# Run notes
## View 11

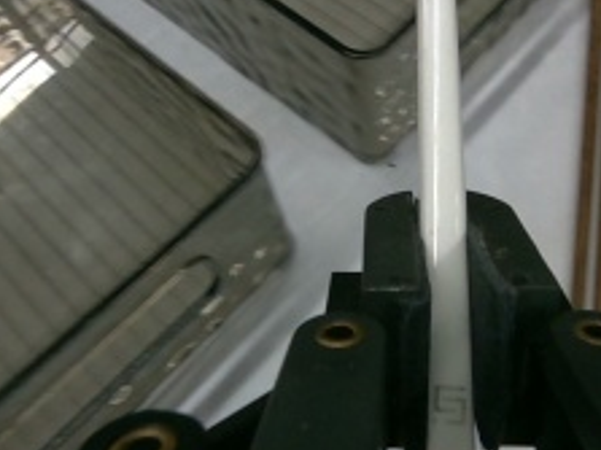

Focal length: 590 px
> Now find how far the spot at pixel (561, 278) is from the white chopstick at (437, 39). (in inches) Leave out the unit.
6
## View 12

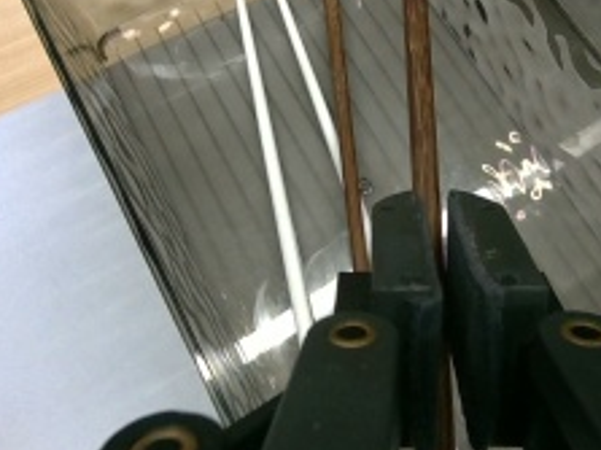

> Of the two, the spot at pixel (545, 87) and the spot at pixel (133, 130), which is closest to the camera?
spot at pixel (545, 87)
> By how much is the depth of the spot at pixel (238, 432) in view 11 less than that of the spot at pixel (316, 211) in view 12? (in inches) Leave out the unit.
7
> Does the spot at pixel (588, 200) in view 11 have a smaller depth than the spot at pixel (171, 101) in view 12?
yes
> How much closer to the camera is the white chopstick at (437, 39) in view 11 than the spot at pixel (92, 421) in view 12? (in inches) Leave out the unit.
5
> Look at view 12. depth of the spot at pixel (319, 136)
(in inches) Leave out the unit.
10
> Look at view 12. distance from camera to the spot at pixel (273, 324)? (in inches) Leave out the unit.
9
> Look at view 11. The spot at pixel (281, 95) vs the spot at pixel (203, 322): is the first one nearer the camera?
no
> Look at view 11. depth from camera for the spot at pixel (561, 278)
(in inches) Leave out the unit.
9
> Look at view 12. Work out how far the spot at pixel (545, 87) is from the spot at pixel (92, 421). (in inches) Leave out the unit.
8
